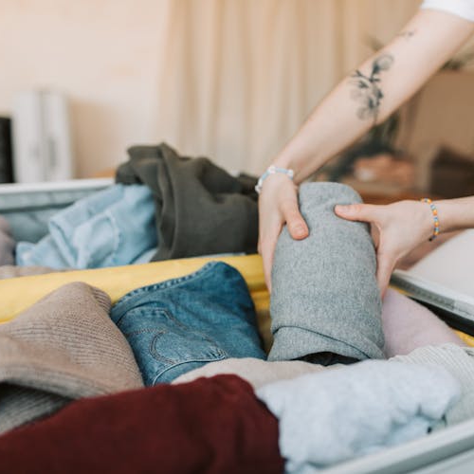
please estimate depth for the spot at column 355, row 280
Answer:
That's 121 cm.
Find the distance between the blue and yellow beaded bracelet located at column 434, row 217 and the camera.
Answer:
Roughly 135 cm from the viewpoint.
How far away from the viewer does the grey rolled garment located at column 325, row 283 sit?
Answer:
That's 119 cm.
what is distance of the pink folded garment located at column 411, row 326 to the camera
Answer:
The pink folded garment located at column 411, row 326 sits about 128 cm away.
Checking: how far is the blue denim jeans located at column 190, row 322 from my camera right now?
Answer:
It's roughly 124 cm from the lens.
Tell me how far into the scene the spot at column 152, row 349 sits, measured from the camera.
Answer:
Estimated at 115 cm.
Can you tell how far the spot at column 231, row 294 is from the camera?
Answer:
It's roughly 132 cm from the lens.
